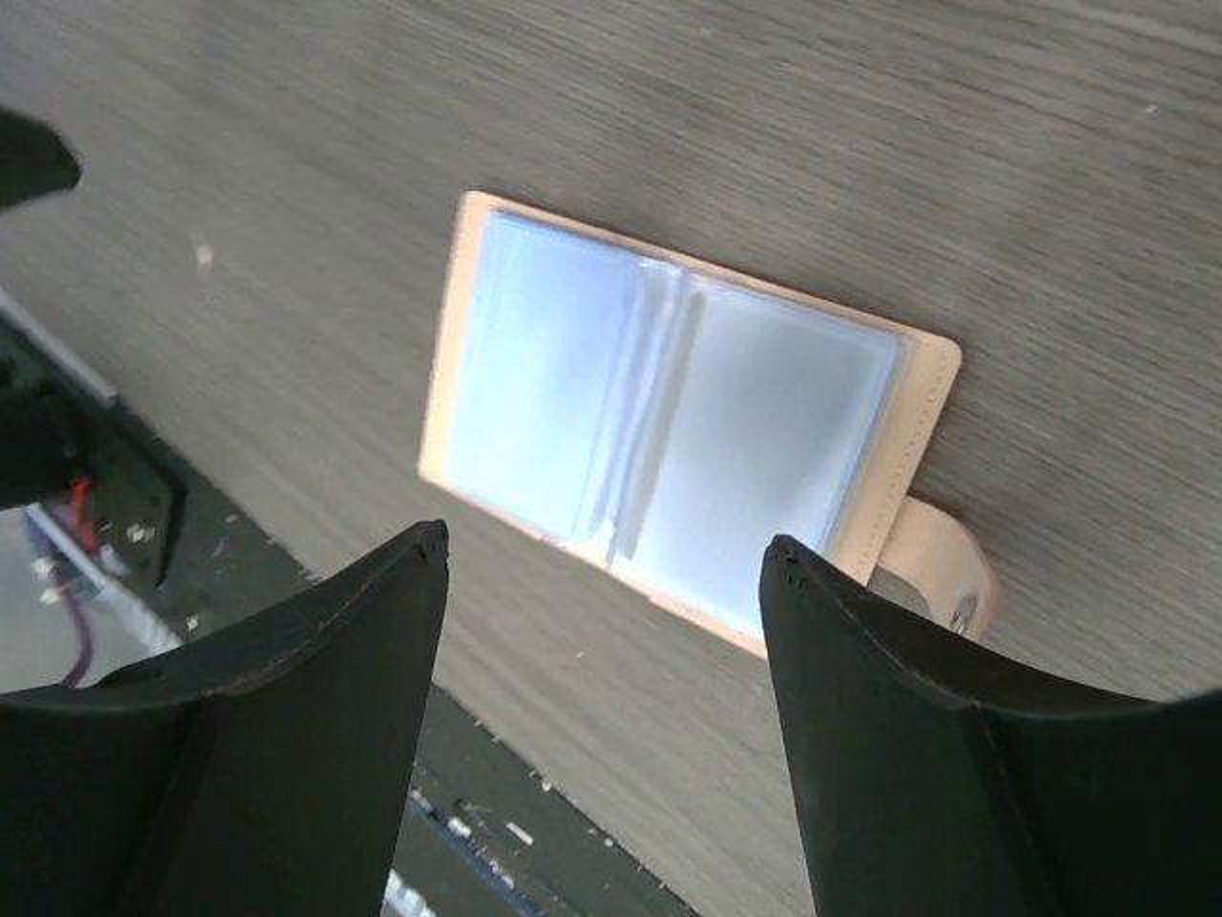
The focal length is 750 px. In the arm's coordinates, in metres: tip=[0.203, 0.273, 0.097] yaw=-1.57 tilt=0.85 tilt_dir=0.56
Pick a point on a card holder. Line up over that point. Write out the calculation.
Card holder: pixel (655, 409)
Spot straight below the gripper: (739, 480)
Gap right in the image ≈ -0.026 m
Gap up in the image ≈ 0.019 m
Image right, in the arm's axes = (cos(yaw), sin(yaw)) = (cos(-1.57), sin(-1.57)) = (0.001, -1.000)
Image up, in the arm's axes = (-sin(yaw), cos(yaw)) = (1.000, 0.001)
Move = gap right × image right + gap up × image up = -0.026 × (0.001, -1.000) + 0.019 × (1.000, 0.001) = (0.019, 0.026) m
Goal = tip + move = (0.203, 0.273) + (0.019, 0.026) = (0.222, 0.299) m
Distance to move = √(0.019² + 0.026²) = 0.032 m
Lined up to begin with (within 0.02 m)? 0.032 ≥ 0.02, so no
